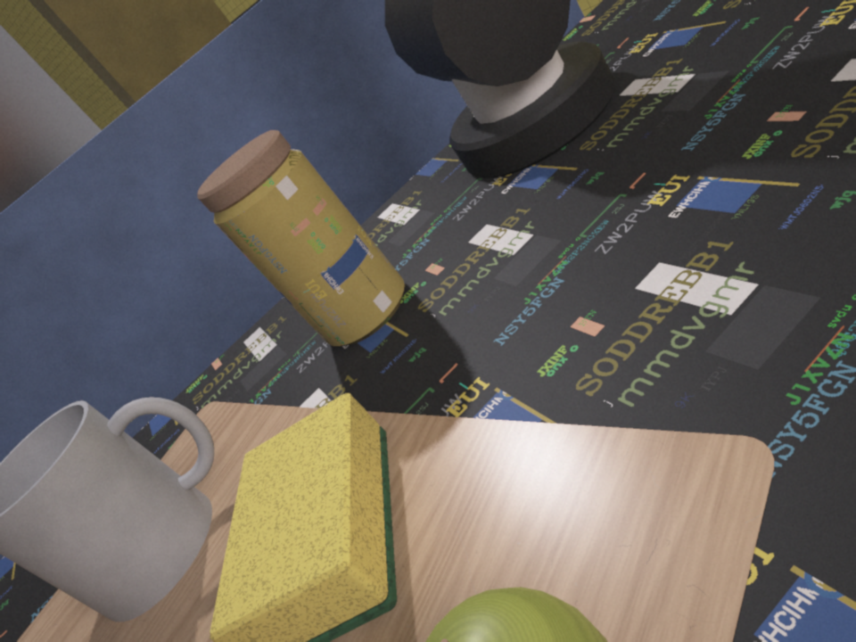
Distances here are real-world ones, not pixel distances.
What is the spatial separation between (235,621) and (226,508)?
0.146m

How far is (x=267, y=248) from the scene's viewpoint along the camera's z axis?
0.425m

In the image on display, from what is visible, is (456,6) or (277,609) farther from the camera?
(456,6)

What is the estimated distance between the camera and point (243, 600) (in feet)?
0.942

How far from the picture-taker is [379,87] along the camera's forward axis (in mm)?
836

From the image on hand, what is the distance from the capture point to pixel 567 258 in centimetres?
40.0

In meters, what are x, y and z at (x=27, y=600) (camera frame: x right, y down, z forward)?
(-0.290, 0.203, 0.487)

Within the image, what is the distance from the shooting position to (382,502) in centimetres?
32.5

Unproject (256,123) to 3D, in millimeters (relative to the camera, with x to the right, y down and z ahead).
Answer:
(-199, -229, 779)

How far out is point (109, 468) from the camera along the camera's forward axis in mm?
372

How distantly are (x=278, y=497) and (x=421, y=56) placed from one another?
34.8 cm

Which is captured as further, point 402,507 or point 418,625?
point 402,507

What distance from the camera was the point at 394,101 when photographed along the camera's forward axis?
2.784 feet

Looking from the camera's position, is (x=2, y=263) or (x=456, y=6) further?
(x=2, y=263)

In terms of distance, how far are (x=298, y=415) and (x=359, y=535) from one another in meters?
0.176

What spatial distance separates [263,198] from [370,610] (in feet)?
0.802

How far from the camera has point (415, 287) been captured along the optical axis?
48.6cm
